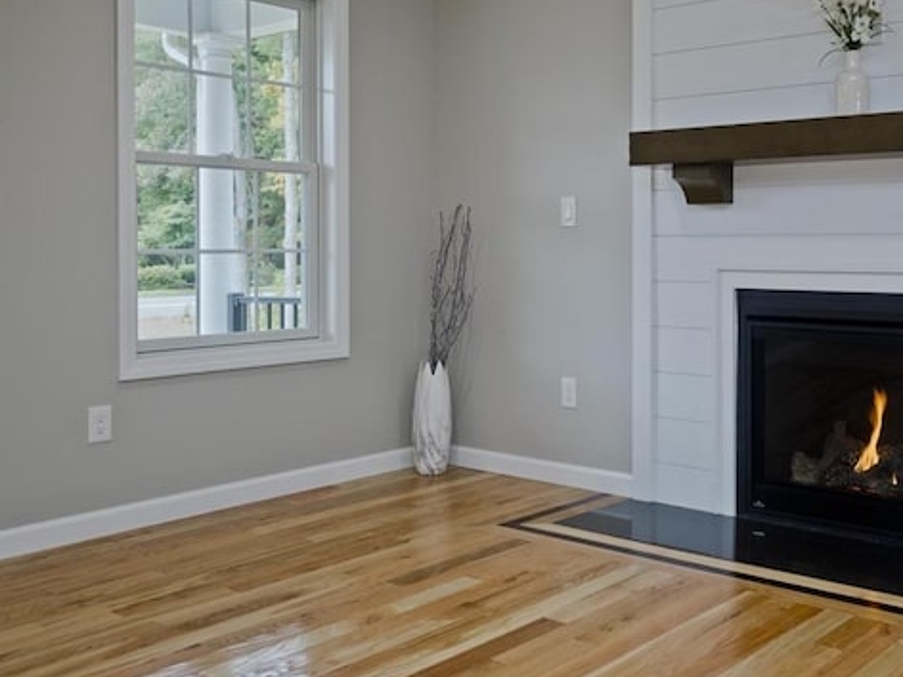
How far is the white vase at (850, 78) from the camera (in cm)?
335.7
